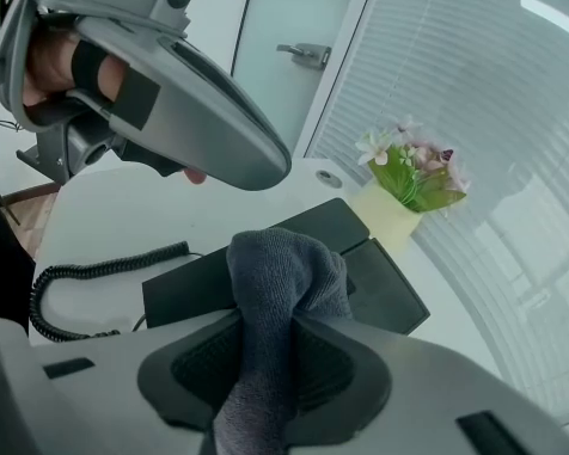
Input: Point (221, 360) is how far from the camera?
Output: 7.1 cm.
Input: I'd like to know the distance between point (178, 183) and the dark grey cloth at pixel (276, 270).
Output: 24.1 cm.
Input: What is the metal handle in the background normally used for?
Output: Opening and closing a door
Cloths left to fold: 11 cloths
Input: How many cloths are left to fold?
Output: There are 11 cloths left to fold.
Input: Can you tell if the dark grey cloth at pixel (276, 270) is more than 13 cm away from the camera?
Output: No.
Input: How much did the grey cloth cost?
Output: The photo doesn't show what the cloth cost, so I can't tell.
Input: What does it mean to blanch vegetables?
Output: Boil briefly, then cool in ice water
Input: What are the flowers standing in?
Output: The flowers are in a pale yellow pot.
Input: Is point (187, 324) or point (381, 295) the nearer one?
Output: Point (187, 324).
